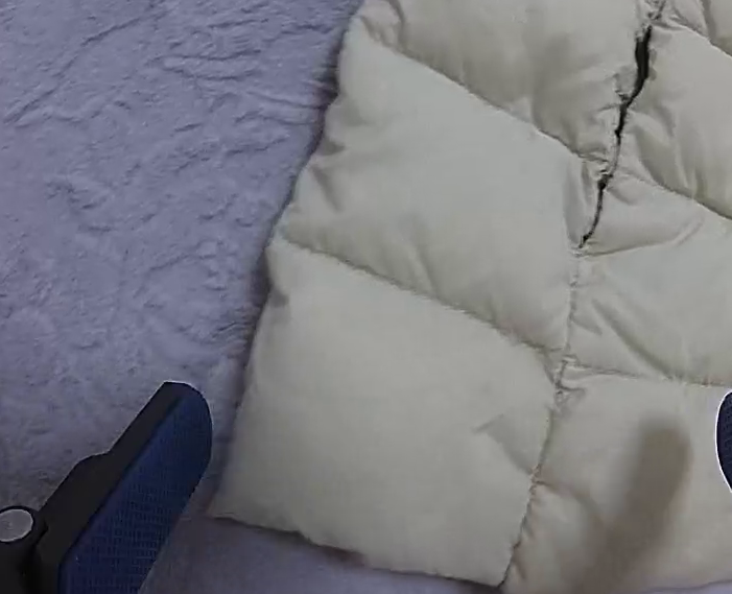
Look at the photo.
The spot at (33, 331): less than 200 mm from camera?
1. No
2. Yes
2. Yes

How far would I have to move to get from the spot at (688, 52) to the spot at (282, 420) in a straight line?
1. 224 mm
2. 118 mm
2. 118 mm

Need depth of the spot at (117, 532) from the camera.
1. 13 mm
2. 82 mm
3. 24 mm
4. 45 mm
2. 82 mm

